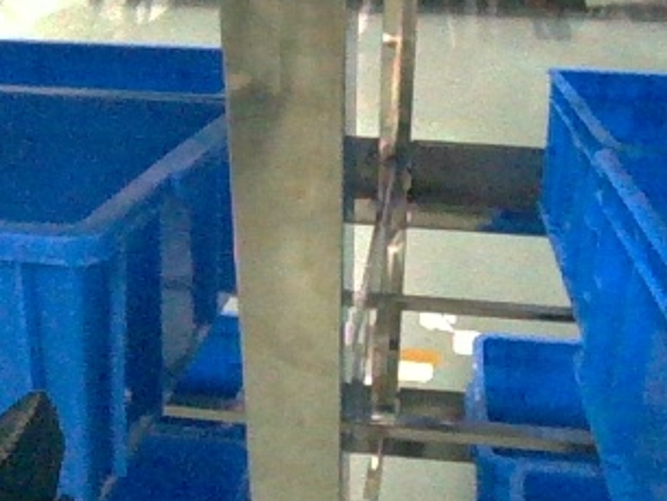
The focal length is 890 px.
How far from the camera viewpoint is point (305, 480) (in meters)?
0.351

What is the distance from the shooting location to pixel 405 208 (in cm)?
109.7

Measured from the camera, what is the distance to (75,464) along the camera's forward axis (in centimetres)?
47.0

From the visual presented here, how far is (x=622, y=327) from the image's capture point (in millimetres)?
532

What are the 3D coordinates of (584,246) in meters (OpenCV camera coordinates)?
(0.199, -0.004, 0.693)

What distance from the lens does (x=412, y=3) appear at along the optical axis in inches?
39.44

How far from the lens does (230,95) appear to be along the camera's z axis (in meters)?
0.273

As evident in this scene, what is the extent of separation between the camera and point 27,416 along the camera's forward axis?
0.304 feet

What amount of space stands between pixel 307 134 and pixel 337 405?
109 mm

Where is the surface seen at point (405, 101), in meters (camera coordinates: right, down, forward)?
(0.088, -0.181, 1.066)

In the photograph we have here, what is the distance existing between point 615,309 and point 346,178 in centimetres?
31.8

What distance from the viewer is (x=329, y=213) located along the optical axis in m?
0.288

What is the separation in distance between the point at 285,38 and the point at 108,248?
20.2cm

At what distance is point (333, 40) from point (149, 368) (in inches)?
12.78

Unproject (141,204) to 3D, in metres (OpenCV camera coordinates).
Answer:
(-0.101, -0.024, 0.469)

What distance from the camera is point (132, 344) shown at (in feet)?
1.641

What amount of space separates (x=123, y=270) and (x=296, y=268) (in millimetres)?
186
